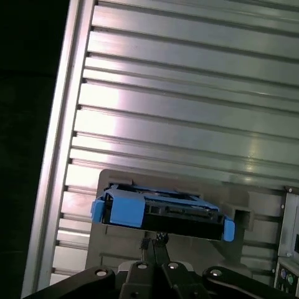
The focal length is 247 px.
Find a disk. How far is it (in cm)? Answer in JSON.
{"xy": [160, 215], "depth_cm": 20.3}
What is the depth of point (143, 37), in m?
0.37
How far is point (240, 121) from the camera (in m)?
0.36
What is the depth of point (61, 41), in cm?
119.6
